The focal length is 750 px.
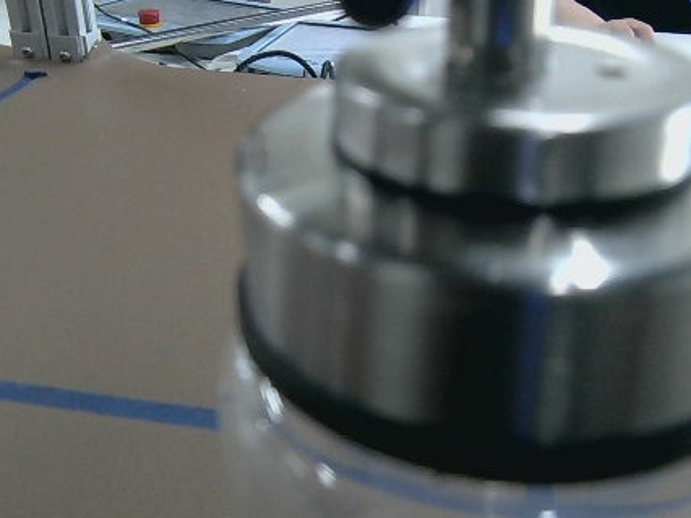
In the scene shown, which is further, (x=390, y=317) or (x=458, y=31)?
(x=458, y=31)

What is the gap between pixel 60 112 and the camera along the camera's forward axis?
551mm

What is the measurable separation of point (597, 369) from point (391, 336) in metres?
0.079

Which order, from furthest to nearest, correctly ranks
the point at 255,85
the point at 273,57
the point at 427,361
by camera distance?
the point at 273,57 > the point at 255,85 > the point at 427,361

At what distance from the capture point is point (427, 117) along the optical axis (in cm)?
31.7

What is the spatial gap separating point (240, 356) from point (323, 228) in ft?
0.241

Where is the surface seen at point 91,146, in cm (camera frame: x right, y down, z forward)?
(-16.6, -7.4, 50.1)

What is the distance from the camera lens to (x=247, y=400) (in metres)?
0.299

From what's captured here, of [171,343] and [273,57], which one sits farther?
[273,57]

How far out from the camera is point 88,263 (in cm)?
37.7

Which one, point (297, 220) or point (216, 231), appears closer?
point (297, 220)

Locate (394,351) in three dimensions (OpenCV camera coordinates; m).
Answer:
(0.018, 0.033, 0.271)

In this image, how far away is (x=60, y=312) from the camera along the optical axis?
34.2 centimetres

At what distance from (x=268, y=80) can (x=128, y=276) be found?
0.305 metres

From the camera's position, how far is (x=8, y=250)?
387mm

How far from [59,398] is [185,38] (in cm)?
75.9

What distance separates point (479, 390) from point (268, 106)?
359 mm

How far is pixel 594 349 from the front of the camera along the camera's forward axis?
0.903ft

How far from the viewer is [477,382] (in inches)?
10.55

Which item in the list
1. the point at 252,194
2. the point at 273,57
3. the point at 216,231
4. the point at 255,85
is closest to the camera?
the point at 252,194

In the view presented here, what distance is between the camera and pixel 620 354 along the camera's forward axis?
280mm

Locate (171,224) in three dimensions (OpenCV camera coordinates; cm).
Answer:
(-9.4, -1.9, 41.1)

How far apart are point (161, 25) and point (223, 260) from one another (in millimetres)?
743
